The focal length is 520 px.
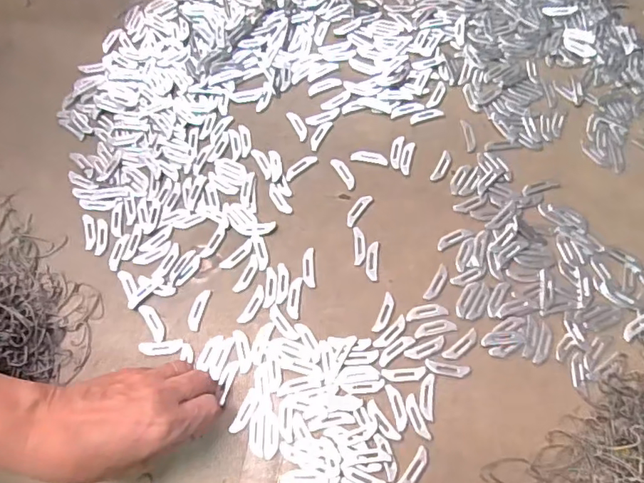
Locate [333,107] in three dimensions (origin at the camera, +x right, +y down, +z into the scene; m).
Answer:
(0.012, -0.132, 0.509)

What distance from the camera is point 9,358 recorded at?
412 mm

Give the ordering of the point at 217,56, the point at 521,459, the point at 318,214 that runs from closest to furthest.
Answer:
the point at 521,459 < the point at 318,214 < the point at 217,56

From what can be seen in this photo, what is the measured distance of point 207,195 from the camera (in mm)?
475

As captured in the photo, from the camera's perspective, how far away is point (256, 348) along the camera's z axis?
42.0 cm

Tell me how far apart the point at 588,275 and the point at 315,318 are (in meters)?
0.23

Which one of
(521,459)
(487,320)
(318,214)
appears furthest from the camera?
(318,214)

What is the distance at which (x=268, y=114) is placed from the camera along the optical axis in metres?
0.51

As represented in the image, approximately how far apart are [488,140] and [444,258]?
0.13 metres

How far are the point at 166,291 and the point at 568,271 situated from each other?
0.34 m

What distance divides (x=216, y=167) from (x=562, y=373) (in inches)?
13.67

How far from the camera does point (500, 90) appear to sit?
512mm

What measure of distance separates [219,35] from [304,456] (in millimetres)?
417

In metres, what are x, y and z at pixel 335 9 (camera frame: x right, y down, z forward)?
(0.014, -0.250, 0.556)

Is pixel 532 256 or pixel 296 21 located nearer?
pixel 532 256

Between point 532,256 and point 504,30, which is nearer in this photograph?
point 532,256

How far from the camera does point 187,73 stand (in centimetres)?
52.7

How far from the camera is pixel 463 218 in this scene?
1.502 ft

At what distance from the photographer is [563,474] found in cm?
37.6

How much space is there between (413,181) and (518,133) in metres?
0.12

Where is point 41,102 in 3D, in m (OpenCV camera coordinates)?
(-0.287, -0.142, 0.528)

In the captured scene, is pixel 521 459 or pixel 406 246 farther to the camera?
pixel 406 246

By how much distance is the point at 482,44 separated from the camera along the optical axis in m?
0.53
